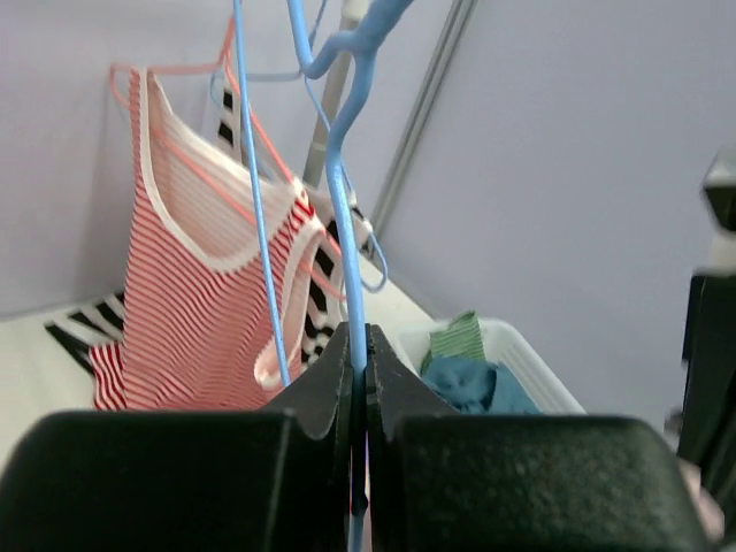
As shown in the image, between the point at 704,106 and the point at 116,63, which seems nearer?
the point at 116,63

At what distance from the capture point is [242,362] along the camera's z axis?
0.493 meters

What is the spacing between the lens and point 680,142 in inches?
25.22

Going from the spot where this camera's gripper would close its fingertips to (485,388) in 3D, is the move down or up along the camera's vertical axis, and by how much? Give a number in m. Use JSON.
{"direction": "down", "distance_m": 0.138}

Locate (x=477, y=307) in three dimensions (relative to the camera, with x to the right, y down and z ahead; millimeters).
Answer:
(228, 58, 944)

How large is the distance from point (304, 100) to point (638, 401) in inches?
29.79

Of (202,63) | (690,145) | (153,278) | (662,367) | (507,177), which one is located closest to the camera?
(153,278)

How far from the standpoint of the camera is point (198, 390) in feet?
1.742

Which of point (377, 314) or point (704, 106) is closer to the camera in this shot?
point (704, 106)

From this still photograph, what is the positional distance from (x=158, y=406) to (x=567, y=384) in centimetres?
70.2

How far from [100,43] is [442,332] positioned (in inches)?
23.32

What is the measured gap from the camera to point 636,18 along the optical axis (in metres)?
0.643

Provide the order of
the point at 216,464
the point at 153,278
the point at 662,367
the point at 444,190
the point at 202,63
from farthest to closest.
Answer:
the point at 444,190
the point at 662,367
the point at 202,63
the point at 153,278
the point at 216,464

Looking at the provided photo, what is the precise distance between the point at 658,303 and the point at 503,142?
38.0 cm

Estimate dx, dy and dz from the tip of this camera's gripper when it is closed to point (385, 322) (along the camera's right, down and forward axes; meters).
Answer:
(0.033, 0.064, 0.728)

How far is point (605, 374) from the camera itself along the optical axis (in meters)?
0.791

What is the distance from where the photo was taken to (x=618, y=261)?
735mm

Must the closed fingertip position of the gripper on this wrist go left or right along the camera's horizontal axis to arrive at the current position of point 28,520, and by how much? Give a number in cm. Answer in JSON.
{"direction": "left", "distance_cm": 2.1}

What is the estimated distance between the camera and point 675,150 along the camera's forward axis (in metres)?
0.646

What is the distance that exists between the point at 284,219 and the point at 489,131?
1.938ft

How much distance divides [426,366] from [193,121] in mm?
505

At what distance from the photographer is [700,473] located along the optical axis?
17.7 cm

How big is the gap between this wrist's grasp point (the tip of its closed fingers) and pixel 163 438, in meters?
0.117

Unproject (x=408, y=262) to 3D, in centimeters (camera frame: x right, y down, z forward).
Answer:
(9.1, -4.0, 104.9)

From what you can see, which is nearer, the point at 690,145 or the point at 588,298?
the point at 690,145

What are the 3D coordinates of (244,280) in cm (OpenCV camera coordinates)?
(-12.1, 0.0, 43.4)

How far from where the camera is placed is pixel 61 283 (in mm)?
636
